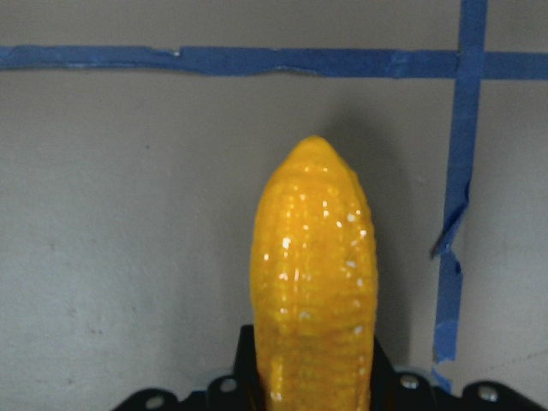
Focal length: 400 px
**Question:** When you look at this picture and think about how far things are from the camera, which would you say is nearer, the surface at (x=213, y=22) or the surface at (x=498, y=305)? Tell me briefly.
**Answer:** The surface at (x=213, y=22), it seems.

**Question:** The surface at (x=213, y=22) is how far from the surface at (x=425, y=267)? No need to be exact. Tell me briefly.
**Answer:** Around 12 cm, point to point.

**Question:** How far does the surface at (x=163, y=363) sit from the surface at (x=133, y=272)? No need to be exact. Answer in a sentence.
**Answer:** It's about 4 cm.

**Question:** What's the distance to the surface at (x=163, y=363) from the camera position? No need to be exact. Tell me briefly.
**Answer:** Roughly 16 cm.

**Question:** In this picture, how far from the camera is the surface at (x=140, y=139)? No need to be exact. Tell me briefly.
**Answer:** Approximately 14 cm.

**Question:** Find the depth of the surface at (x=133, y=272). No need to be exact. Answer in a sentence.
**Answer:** Its depth is about 15 cm.

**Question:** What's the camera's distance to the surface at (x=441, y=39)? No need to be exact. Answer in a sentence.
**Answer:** I'd say 14 cm.

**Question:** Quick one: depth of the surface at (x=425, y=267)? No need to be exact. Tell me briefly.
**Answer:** 16 cm or so.

